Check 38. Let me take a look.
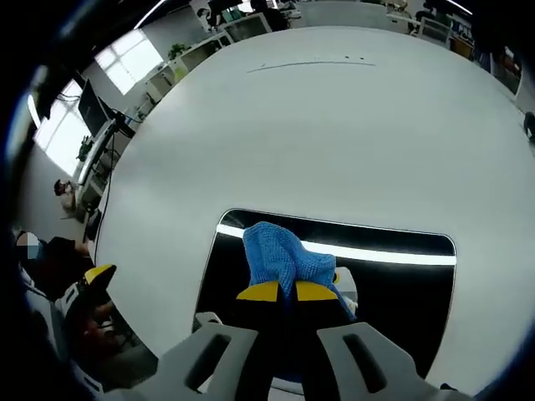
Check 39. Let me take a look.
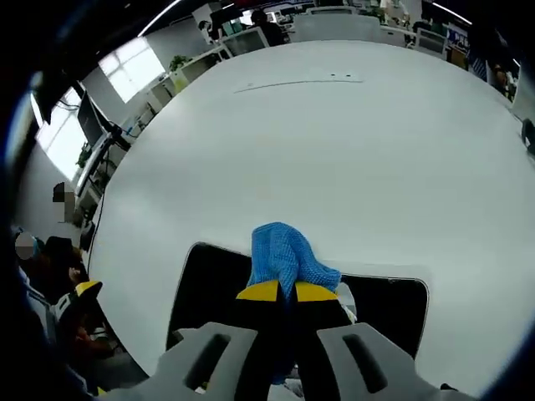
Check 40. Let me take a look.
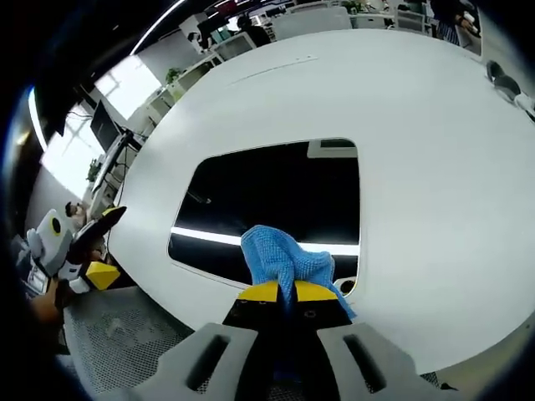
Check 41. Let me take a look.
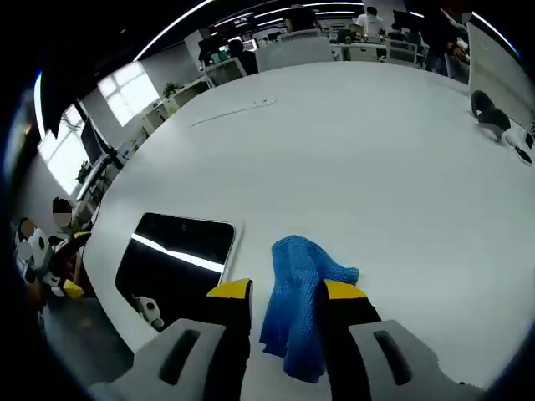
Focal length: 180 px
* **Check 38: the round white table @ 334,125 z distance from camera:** 19.2 cm
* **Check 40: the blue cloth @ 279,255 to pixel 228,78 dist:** 67.9 cm
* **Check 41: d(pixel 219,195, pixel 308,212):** 12.3 cm
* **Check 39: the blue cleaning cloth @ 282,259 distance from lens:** 10.9 cm
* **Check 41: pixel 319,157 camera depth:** 22.7 cm
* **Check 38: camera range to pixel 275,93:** 25.9 cm
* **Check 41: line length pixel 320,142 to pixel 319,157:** 3.7 cm
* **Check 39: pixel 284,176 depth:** 19.2 cm
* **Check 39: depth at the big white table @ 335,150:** 19.2 cm
